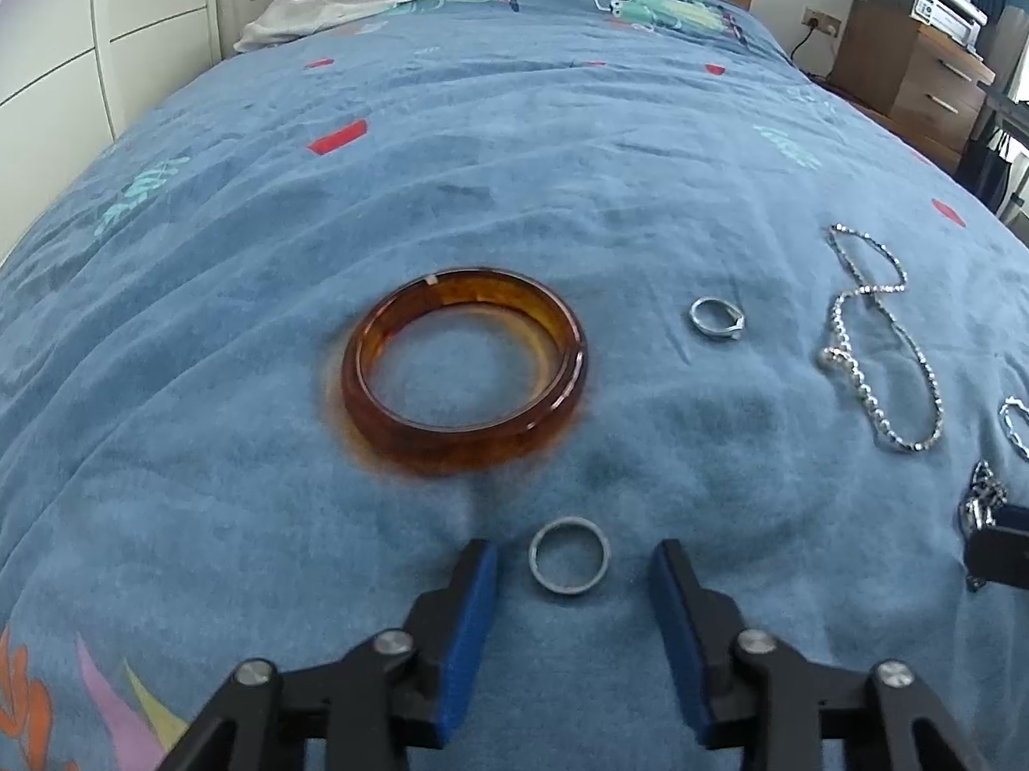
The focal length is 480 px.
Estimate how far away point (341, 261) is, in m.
0.16
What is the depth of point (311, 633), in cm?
9.3
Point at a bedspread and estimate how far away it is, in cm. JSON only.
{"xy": [172, 509], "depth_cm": 10.0}
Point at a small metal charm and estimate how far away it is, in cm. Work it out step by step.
Position in the image: (731, 311)
Endpoints: (690, 308), (743, 329)
Size in the image = sqrt((743 - 690)**2 + (329 - 308)**2) = 57 px
Actual size ~ 2.1 cm
Distance from the camera = focal length * actual size / size in the image = 480 * 2.1 / 57 = 17.7 cm
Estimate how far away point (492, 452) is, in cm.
12.5
